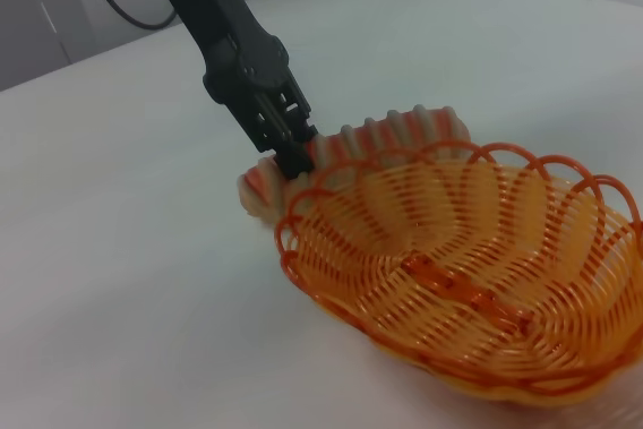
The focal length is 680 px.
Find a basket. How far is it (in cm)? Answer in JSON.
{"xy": [476, 279], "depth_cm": 33.8}
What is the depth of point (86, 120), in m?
0.66
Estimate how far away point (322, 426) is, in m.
0.30
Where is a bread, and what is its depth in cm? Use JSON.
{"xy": [386, 131], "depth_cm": 42.2}
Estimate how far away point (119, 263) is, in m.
0.44
